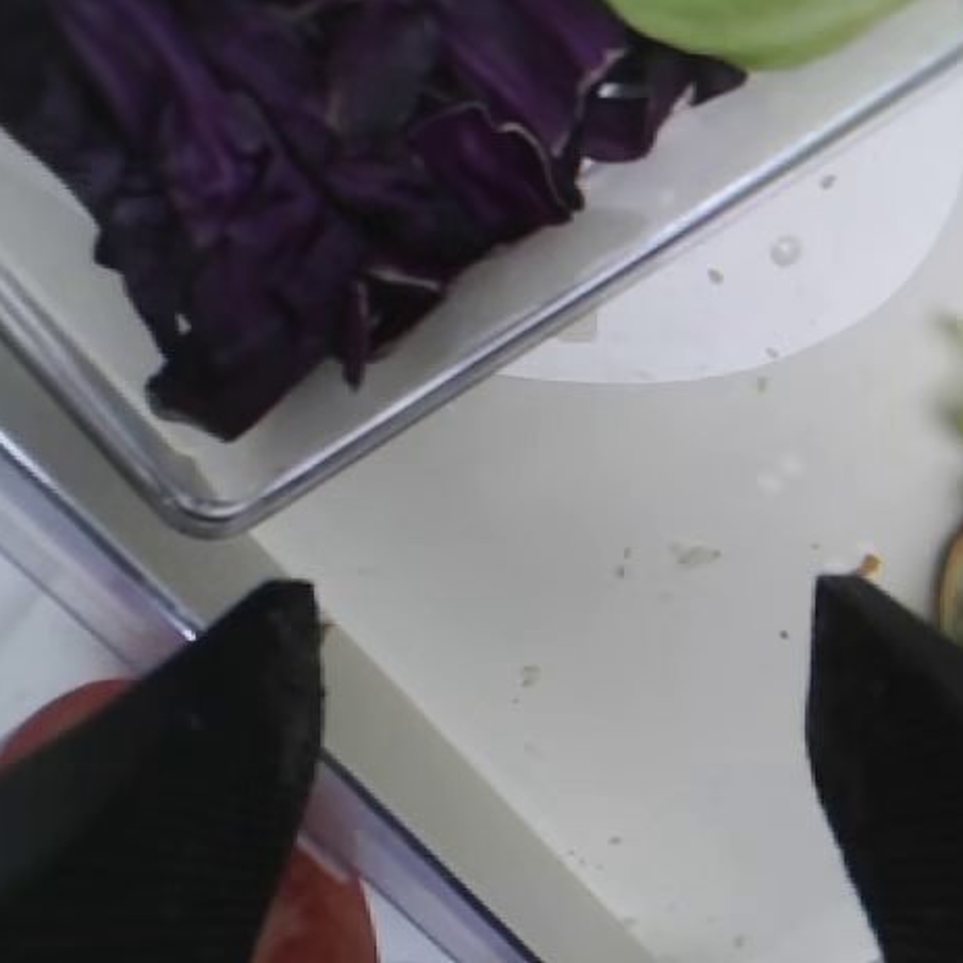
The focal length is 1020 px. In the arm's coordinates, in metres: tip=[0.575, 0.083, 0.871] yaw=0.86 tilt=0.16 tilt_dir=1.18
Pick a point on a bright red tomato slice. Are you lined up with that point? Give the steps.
Bright red tomato slice: at (319, 922)
Where the gripper would land: (497, 426)
Error right in the picture ≈ -0.038 m
Error up in the picture ≈ -0.087 m
Picture right, in the arm's axes = (cos(yaw), sin(yaw)) = (cos(0.86), sin(0.86)) = (0.652, 0.758)
Picture up, in the arm's axes = (-sin(yaw), cos(yaw)) = (-0.758, 0.652)
Move = error right × picture right + error up × picture up = -0.038 × (0.652, 0.758) + (-0.087) × (-0.758, 0.652) = (0.041, -0.086) m
New position = tip + move = (0.575, 0.083) + (0.041, -0.086) = (0.616, -0.003) m
Distance to move = √(0.041² + (-0.086)²) = 0.095 m
Lined up (within 0.02 m)? 0.095 ≥ 0.02, so no
